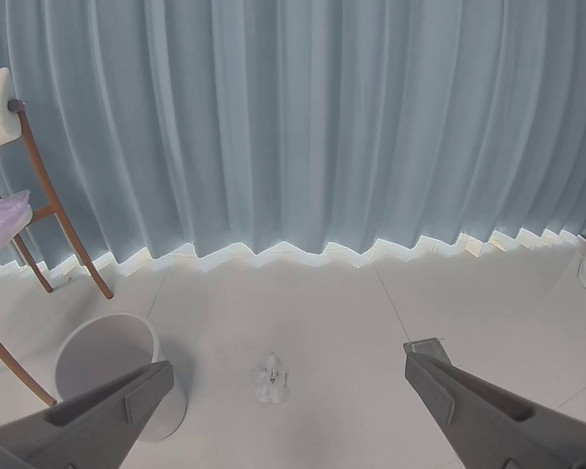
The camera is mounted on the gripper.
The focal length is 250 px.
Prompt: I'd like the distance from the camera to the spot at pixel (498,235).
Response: About 107.1 centimetres.

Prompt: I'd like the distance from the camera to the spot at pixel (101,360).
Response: About 44.6 centimetres.

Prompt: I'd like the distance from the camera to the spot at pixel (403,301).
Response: About 78.0 centimetres.

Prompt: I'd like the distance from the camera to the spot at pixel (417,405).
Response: About 49.2 centimetres.

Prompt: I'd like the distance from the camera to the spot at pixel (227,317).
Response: About 74.7 centimetres.

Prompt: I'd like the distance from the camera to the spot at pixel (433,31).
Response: About 57.6 centimetres.

